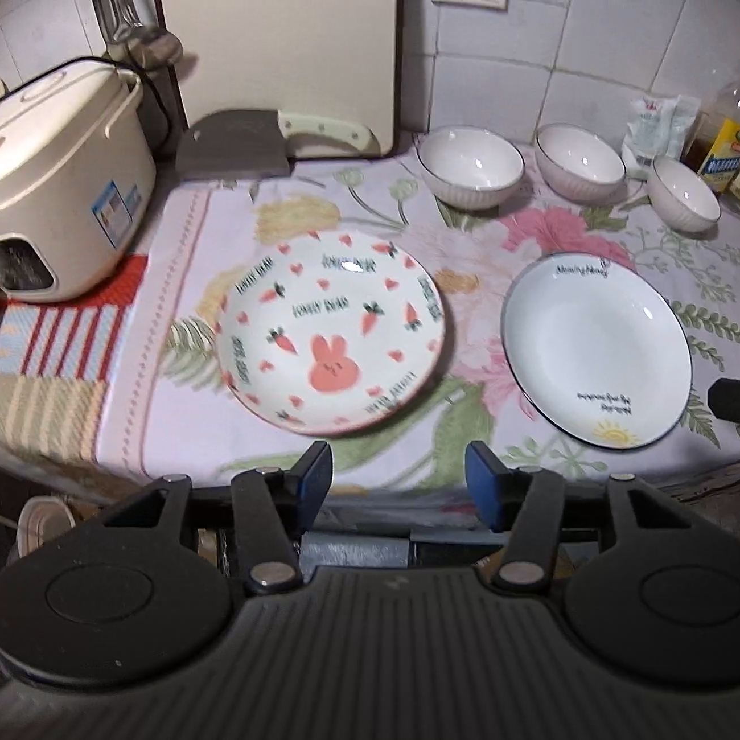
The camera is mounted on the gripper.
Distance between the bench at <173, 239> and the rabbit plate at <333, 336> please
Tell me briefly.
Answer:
About 23.5 cm, straight-line.
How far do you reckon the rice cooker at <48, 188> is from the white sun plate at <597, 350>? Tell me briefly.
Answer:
Estimated: 54.0 cm.
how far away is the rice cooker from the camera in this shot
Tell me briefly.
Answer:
It's about 27.1 cm away.
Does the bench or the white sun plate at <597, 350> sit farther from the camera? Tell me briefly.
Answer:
I'd go with the bench.
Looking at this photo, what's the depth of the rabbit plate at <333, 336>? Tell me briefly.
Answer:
About 38.1 cm.
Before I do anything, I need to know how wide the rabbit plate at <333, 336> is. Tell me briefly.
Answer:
Around 19.8 cm, I'd say.
